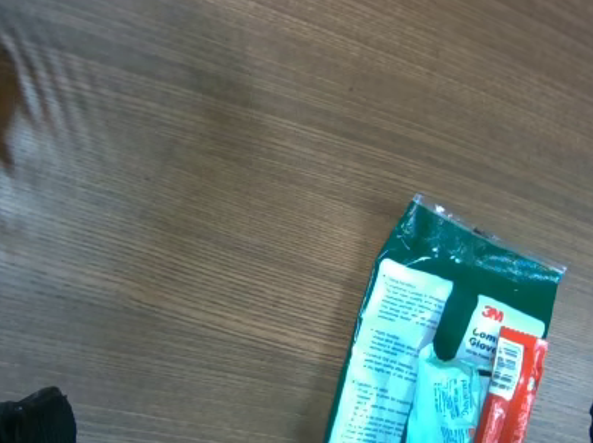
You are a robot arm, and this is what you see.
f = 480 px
which way from the gripper is the green packet in the image, left or right?
Right
are your jaws left of the small barcode label?
Yep
Would the gripper's fingertips pass the green packet on a forward move of 8cm?
Nope
